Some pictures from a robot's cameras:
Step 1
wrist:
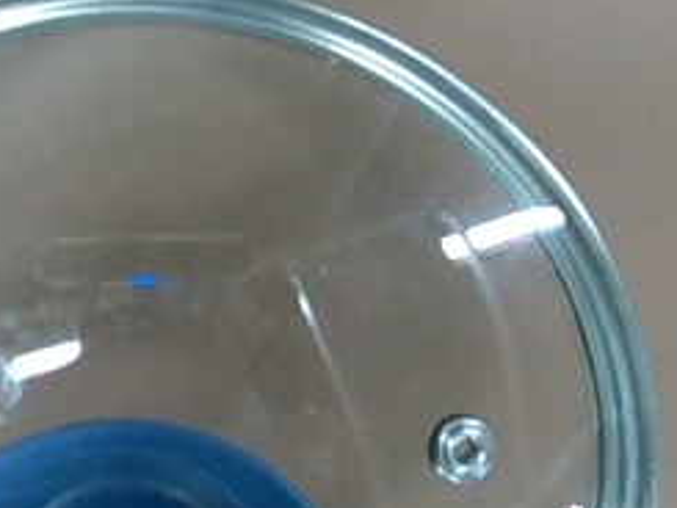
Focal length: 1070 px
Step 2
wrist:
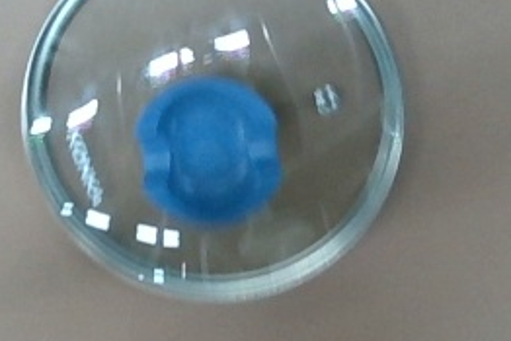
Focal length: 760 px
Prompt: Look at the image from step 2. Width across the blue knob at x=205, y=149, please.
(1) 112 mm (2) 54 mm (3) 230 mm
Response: (2)

